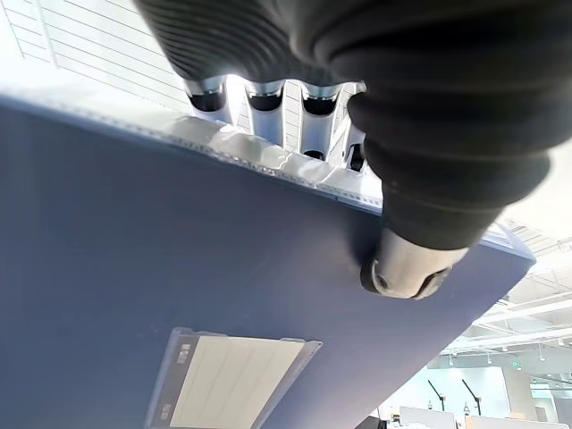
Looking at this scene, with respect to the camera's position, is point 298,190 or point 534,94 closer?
point 534,94

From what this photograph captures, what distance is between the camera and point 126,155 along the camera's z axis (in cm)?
9.0

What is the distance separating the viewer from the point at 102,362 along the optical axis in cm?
15.1

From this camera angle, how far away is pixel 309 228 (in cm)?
10.7

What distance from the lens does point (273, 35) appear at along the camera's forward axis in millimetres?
69

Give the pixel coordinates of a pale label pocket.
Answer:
(234, 375)

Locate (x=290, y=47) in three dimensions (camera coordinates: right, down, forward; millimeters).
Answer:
(0, -45, 70)

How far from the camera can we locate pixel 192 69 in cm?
9.0

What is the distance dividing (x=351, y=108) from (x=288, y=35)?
0.02 meters

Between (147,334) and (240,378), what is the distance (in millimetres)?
65

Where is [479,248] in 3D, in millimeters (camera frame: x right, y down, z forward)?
(80, 8, 121)

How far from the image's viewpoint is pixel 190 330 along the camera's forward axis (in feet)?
0.46

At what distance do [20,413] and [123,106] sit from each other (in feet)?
0.64

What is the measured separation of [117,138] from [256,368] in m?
0.14

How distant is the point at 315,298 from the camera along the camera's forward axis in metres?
0.13

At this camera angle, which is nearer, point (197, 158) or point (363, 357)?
point (197, 158)

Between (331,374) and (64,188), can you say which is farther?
(331,374)

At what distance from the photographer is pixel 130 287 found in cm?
11.8
